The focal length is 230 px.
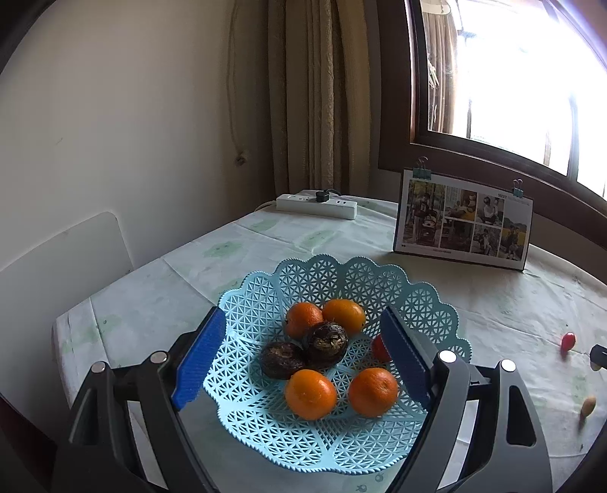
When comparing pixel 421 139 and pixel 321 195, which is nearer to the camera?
pixel 321 195

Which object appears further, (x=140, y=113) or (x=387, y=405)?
(x=140, y=113)

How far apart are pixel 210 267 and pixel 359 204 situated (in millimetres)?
388

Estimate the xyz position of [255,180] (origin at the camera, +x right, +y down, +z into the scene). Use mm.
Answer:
(-174, -263, 858)

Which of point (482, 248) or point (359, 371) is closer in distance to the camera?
point (359, 371)

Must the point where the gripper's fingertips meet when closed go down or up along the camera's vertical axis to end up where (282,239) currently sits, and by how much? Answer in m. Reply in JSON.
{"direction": "up", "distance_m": 0.052}

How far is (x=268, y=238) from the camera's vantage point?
0.42 m

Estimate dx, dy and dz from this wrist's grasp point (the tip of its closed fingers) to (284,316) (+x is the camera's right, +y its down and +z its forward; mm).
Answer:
(-17, 35, 106)

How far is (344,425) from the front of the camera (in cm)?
14.0

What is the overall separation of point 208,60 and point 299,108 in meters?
0.37

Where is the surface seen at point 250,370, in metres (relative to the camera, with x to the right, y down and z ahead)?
(-0.043, 0.104, 0.179)

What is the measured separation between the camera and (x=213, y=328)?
3.89 inches

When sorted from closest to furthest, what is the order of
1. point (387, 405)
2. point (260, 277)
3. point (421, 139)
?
1. point (387, 405)
2. point (260, 277)
3. point (421, 139)

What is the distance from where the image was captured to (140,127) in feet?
1.51

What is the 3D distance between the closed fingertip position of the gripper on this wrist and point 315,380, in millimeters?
64

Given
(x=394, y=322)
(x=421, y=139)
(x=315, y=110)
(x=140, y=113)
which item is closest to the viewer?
(x=394, y=322)

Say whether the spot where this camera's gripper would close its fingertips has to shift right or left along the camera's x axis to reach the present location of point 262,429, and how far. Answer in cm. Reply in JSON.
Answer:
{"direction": "left", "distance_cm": 2.6}

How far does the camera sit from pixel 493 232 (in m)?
0.32

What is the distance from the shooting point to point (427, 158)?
686mm

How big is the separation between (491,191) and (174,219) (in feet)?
2.65

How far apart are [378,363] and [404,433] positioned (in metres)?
0.09

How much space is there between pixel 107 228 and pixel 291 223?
50.0cm

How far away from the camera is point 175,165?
59.4 cm

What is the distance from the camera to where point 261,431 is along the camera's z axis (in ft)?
0.39

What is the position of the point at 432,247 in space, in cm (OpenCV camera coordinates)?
(22.5, -0.4, 35.5)

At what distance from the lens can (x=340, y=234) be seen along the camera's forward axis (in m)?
0.43

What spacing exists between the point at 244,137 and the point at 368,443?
87.0 centimetres
